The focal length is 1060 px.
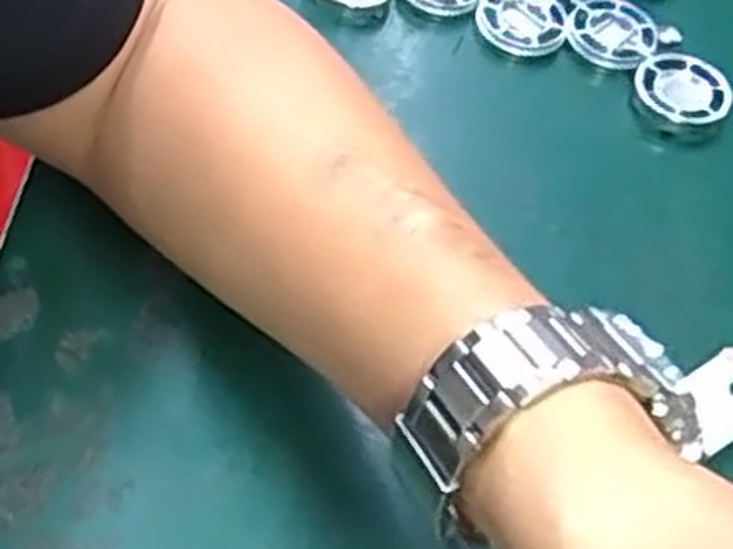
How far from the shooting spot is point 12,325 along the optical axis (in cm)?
37.0

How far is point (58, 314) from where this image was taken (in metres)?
0.375

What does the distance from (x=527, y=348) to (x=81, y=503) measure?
17.2 centimetres

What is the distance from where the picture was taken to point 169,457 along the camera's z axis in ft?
1.163

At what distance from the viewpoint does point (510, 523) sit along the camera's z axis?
23.4cm

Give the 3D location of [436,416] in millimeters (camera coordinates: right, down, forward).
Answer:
(14, 31, 245)

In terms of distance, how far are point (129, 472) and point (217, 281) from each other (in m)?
0.074

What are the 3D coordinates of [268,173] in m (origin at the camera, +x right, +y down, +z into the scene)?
(-0.028, -0.028, 0.294)

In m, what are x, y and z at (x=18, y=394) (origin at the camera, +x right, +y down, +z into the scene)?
(-0.120, 0.042, 0.357)

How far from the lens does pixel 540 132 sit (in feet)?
1.534

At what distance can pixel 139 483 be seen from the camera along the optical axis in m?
0.348

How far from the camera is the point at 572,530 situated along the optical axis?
0.219 m

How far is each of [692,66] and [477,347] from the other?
285mm

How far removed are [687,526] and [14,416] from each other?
8.90 inches

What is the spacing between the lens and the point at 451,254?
10.49 inches

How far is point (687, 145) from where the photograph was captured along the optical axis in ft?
1.537
